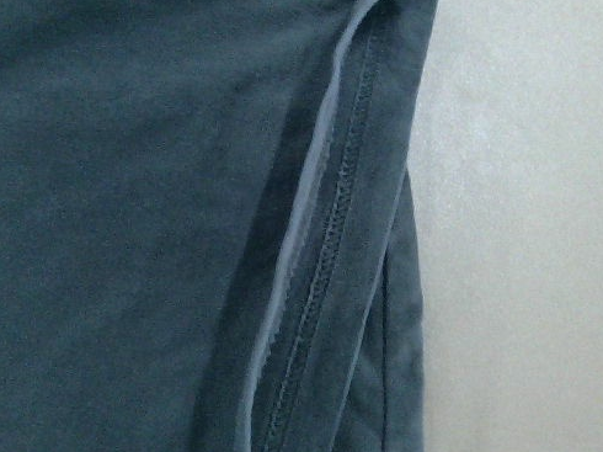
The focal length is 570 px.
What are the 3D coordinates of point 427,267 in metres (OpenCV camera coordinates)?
(0.045, 0.015, 0.208)

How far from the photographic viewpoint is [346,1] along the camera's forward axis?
0.219 metres

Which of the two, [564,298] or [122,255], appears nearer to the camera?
[122,255]

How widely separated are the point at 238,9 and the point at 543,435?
0.187 metres

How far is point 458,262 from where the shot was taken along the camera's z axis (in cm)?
21.0

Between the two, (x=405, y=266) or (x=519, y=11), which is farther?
(x=519, y=11)

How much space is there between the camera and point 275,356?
184 mm

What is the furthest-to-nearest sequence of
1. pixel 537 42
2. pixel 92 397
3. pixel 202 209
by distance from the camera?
pixel 537 42, pixel 202 209, pixel 92 397

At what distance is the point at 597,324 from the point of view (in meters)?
0.214

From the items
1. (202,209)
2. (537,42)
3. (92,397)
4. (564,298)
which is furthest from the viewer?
(537,42)

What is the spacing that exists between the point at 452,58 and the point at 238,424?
0.518 feet

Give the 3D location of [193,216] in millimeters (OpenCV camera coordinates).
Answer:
(-37, -3, 192)

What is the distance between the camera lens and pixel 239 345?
18.4 cm

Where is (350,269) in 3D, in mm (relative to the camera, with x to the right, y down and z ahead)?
(16, 15, 193)

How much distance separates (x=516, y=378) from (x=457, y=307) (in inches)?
1.28

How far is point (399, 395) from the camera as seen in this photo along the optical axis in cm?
18.8

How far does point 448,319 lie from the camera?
0.671 ft

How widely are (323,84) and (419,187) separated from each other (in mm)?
52

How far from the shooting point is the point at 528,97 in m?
0.229

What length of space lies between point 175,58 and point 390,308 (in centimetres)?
11.5

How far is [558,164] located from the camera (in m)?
0.225

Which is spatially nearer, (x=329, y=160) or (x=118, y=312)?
(x=118, y=312)

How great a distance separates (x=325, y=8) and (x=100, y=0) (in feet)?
0.265
